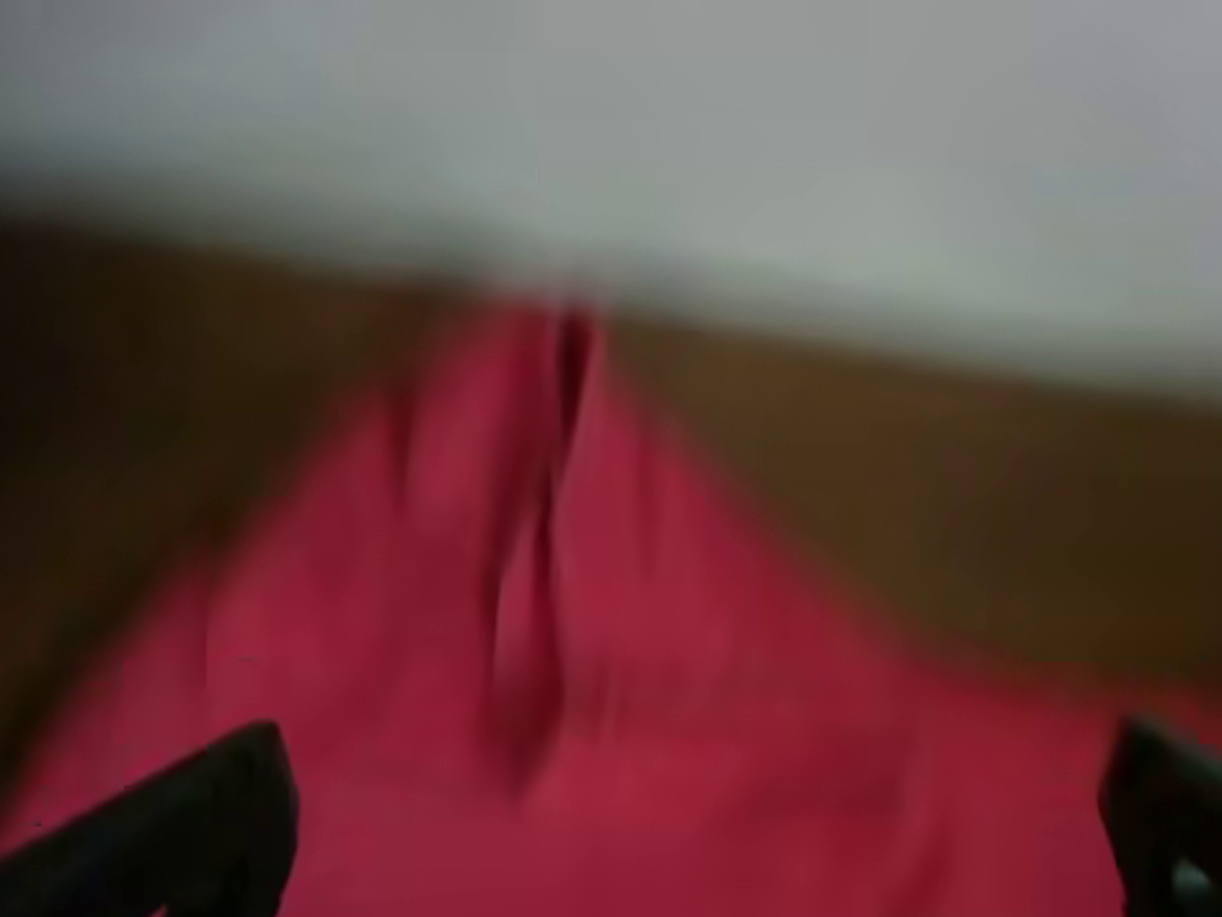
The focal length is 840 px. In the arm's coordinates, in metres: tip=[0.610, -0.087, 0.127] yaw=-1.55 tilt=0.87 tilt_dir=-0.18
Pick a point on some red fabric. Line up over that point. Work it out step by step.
Red fabric: at (613, 734)
Spot straight below the gripper: (575, 788)
Gap right in the picture ≈ 0.009 m
Gap up in the picture ≈ 0.014 m
Picture right, in the arm's axes = (cos(yaw), sin(yaw)) = (cos(-1.55), sin(-1.55)) = (0.021, -1.000)
Picture up, in the arm's axes = (-sin(yaw), cos(yaw)) = (1.000, 0.021)
Move = gap right * picture right + gap up * picture up = 0.009 * (0.021, -1.000) + 0.014 * (1.000, 0.021) = (0.014, -0.009) m
Target = tip + move = (0.610, -0.087) + (0.014, -0.009) = (0.624, -0.096) m
Distance to move = sqrt(0.014^2 + (-0.009)^2) = 0.017 m
Lined up before the move (within 0.02 m)? 0.017 < 0.02, so yes
